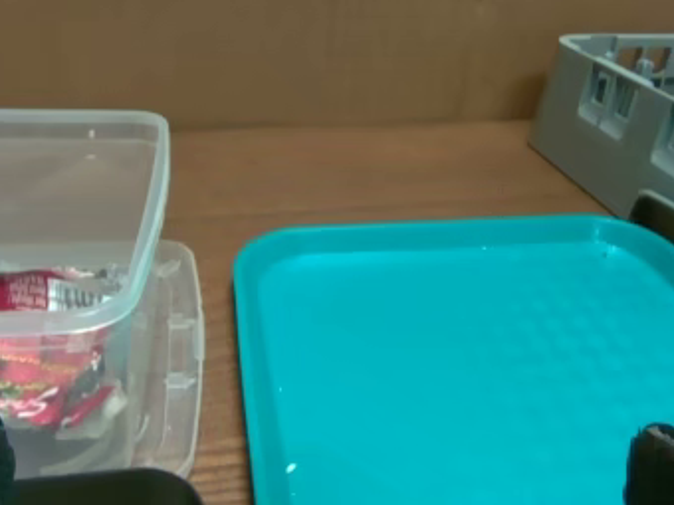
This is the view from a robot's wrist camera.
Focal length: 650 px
### From where this photo was taken, how far away is the spot at pixel (125, 498)?
23.3 centimeters

### Tell me by how much the spot at pixel (181, 78) is farther from the camera than the spot at pixel (254, 420).
27.4 centimeters

### how far away is the spot at pixel (427, 101) from the camera in this shot
64.0 centimeters

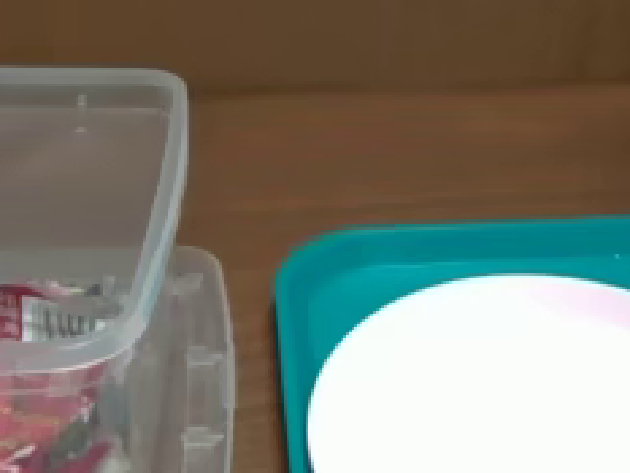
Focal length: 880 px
### From where this photo was taken, how far away is the spot at pixel (123, 395)?
24.3 centimeters

### Tell me by how much the spot at pixel (436, 109) is farther from the camera than the spot at pixel (542, 206).
11.1 centimeters

### how far away is the spot at pixel (555, 90) from the camera in this shot
63.1 centimeters

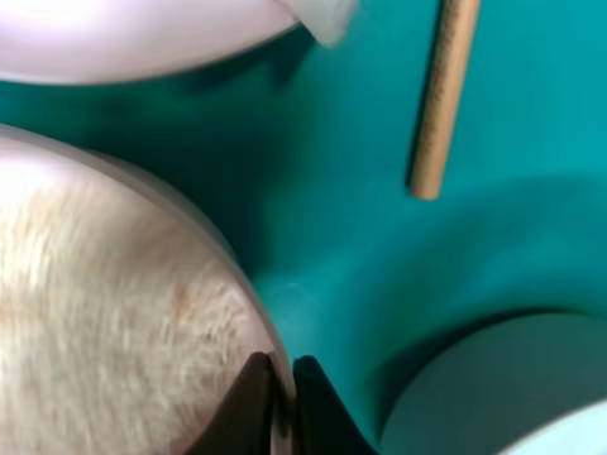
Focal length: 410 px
### From where this photo was taken, how far away is the spot at pixel (330, 359)?
13.3 centimeters

### how far away is the spot at pixel (349, 164) from the camera in this shot
11.3 centimeters

